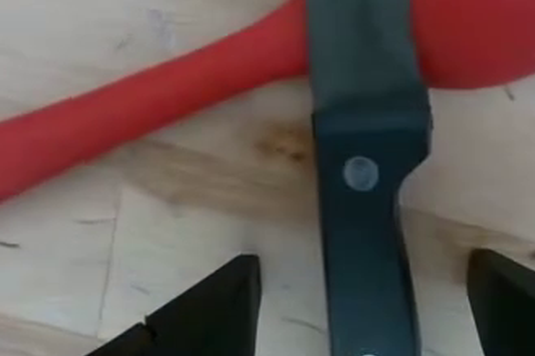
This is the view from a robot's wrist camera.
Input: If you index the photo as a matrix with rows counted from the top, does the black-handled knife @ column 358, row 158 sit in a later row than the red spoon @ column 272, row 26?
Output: yes
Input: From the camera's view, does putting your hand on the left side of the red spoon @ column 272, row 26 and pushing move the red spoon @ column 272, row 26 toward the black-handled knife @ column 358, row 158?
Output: yes
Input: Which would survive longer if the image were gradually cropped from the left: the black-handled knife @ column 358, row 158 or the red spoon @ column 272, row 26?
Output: the black-handled knife
